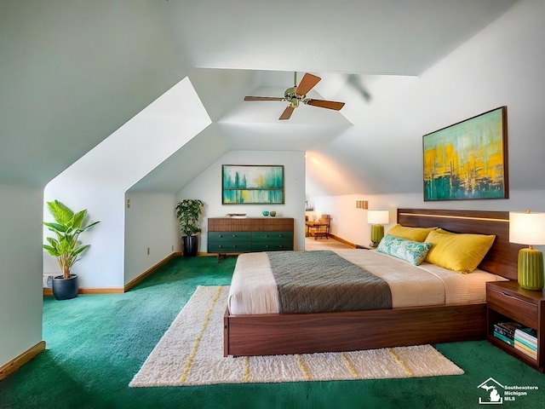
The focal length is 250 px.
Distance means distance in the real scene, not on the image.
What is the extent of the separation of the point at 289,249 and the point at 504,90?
13.6ft

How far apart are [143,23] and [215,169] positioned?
14.1 ft

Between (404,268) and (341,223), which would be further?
(341,223)

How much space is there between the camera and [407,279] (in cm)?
222

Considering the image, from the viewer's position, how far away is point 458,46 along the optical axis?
1.97m

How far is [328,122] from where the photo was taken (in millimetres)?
4109

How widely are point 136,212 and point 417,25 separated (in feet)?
13.6

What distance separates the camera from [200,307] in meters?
2.99

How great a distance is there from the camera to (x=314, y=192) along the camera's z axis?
31.3 ft

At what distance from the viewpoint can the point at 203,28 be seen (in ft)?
5.71

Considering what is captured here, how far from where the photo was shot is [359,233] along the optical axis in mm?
6227

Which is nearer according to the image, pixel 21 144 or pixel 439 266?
pixel 21 144

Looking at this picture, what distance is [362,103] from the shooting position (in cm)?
348

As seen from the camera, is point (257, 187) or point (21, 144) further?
point (257, 187)

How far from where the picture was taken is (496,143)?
89.2 inches

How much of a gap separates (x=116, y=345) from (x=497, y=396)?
2.88 m

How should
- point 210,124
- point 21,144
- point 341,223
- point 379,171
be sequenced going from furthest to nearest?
point 341,223
point 379,171
point 210,124
point 21,144

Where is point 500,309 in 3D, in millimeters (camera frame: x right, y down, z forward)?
(1901, 878, 2092)

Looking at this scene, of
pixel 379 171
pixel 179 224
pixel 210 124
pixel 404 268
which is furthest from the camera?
pixel 179 224

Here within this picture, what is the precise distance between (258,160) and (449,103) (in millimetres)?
3979

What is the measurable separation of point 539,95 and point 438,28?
865mm

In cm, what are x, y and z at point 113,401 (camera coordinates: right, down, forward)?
(-100, 124, 158)

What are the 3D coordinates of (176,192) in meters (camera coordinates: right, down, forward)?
(-2.20, -0.26, 5.75)
